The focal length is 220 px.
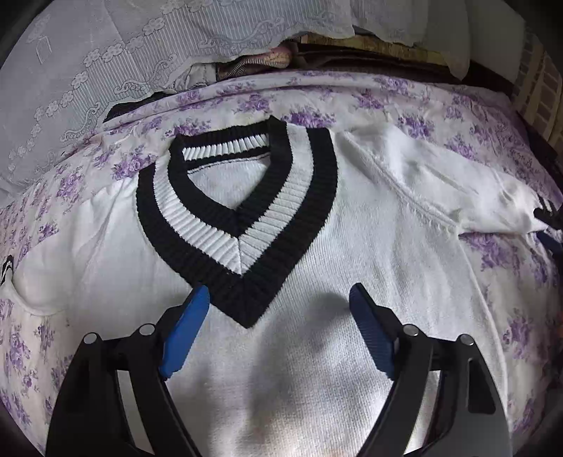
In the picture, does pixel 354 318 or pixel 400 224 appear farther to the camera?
pixel 400 224

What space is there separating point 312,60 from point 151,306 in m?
0.495

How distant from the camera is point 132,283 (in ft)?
0.454

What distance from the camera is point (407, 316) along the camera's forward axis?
0.110m

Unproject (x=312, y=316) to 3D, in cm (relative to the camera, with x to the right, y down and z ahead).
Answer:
(1.9, 4.8, 11.6)

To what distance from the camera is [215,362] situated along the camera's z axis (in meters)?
0.101

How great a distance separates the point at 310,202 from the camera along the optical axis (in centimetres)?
17.0

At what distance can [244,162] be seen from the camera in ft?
0.695

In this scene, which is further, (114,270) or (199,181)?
(199,181)

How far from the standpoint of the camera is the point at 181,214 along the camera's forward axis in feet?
0.580

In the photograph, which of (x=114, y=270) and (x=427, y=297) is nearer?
(x=427, y=297)

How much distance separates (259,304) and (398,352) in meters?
0.082

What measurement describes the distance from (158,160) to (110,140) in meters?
0.163

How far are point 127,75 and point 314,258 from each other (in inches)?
20.67

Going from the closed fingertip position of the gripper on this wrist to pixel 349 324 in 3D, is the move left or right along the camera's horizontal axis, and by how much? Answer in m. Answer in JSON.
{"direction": "right", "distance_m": 0.041}

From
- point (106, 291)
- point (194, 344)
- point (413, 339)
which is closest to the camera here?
point (413, 339)

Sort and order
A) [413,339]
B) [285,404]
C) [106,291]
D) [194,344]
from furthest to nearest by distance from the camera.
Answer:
[106,291], [194,344], [285,404], [413,339]

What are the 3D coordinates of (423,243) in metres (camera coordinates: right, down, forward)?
(0.109, 0.009, 0.137)

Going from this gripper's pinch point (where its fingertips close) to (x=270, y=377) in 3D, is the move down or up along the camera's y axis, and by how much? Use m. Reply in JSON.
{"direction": "down", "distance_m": 0.042}

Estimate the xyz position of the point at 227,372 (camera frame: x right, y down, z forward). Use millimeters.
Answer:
(-28, 77, 97)

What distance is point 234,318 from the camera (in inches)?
4.63

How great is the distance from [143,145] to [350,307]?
312 millimetres

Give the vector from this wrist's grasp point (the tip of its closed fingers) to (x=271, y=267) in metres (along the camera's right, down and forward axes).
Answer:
(-0.004, -0.011, 0.007)

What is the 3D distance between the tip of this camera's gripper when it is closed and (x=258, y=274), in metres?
0.015

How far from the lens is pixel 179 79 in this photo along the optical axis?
33.4 cm

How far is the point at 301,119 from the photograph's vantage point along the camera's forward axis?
0.777 ft

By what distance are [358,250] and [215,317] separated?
0.333ft
